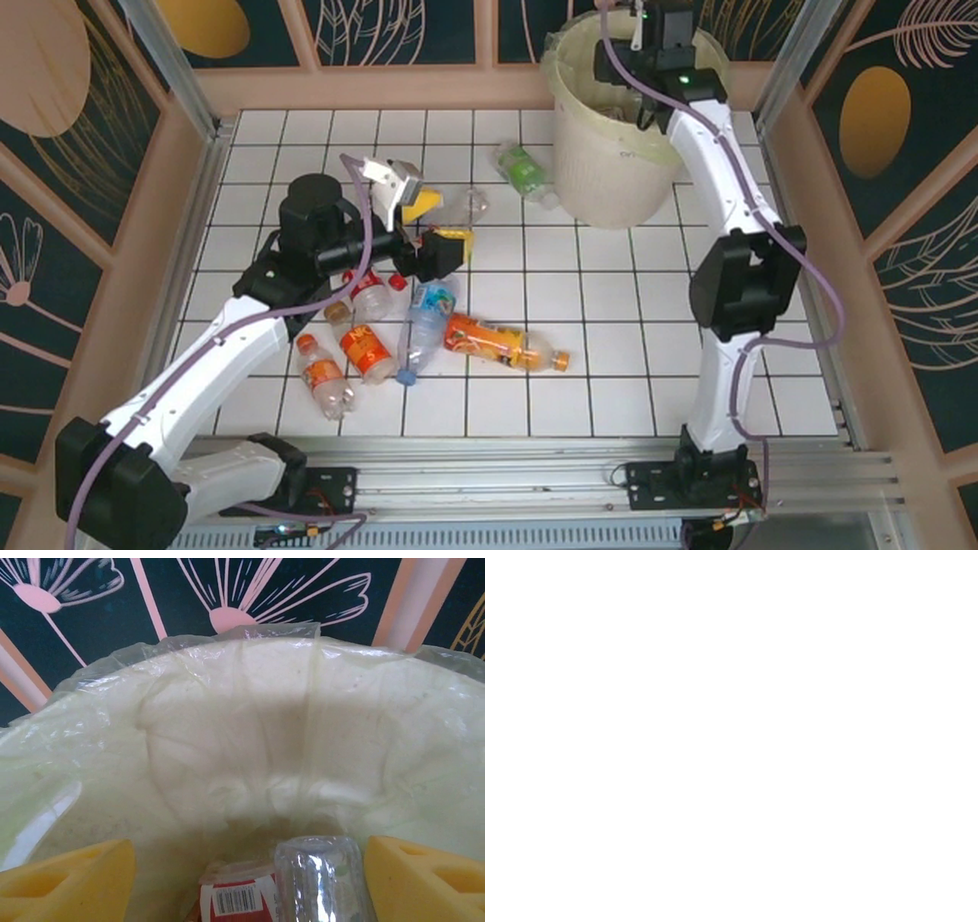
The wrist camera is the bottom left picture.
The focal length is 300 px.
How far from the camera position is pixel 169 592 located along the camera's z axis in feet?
0.716

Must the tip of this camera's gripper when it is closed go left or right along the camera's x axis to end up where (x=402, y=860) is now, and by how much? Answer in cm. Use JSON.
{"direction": "right", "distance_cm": 3.7}

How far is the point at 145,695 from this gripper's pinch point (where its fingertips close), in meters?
0.091

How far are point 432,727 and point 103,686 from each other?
0.500 feet

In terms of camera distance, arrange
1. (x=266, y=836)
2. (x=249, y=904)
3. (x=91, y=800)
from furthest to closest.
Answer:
1. (x=266, y=836)
2. (x=249, y=904)
3. (x=91, y=800)

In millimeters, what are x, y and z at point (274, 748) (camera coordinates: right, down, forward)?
(21, 3, 197)

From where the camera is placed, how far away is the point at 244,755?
0.657 feet

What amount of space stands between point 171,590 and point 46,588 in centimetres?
9.1

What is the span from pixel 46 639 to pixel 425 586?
30.2 cm

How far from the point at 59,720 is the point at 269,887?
17.0 centimetres

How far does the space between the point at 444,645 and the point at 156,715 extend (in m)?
0.249

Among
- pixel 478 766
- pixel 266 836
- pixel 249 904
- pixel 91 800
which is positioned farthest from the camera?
pixel 266 836

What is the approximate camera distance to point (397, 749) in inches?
6.35

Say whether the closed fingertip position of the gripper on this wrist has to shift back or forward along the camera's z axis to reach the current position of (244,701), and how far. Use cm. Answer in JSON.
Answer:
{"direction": "forward", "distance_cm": 7.2}

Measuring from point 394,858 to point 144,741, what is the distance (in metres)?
0.127

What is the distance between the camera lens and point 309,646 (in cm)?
14.0

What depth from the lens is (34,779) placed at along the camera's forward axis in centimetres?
12.9

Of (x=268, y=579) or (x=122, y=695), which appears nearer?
(x=122, y=695)

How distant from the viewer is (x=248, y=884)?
8.36 inches

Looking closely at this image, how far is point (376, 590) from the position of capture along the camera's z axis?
0.706 ft

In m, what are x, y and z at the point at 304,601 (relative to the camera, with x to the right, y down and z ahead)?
(0.047, -0.106, 0.223)

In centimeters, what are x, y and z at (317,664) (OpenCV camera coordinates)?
(3.7, -3.8, 14.5)

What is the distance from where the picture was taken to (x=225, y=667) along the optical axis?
149 mm

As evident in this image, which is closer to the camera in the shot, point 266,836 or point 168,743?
point 168,743

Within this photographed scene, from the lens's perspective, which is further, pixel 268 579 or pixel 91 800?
pixel 268 579

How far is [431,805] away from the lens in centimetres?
16.5

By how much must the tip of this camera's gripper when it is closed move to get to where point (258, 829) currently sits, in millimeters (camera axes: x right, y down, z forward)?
(12, 43, 177)
